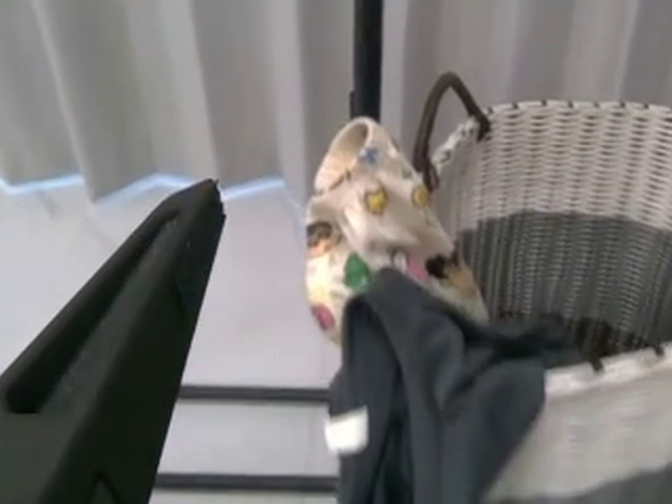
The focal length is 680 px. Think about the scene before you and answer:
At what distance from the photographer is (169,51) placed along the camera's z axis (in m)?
1.266

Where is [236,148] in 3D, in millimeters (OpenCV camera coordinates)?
(-192, -206, 1371)

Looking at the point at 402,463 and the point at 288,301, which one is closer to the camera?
the point at 402,463

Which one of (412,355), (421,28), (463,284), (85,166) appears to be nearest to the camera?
(412,355)

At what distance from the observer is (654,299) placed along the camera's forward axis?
2.644 ft

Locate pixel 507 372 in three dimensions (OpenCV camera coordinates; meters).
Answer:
(0.100, 0.070, 0.389)

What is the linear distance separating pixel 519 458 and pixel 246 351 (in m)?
0.666

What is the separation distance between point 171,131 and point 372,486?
1.086m

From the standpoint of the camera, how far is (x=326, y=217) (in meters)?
0.520

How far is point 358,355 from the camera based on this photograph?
402 millimetres

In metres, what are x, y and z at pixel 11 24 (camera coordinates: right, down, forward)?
(-0.572, -0.407, 1.267)

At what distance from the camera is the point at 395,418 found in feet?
1.292

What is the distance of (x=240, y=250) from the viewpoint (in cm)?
126.3

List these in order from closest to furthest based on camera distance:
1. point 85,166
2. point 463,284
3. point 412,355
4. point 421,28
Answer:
1. point 412,355
2. point 463,284
3. point 421,28
4. point 85,166

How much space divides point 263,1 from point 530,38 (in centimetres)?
47.1

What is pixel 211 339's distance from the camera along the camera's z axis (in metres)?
1.088

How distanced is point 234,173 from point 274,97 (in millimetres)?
184

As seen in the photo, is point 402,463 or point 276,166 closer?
point 402,463

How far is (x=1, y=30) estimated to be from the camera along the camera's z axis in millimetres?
1270

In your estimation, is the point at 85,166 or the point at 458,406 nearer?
the point at 458,406

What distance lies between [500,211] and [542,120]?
0.119 metres

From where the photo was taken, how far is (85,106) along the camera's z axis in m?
1.306

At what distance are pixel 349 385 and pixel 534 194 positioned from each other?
465mm
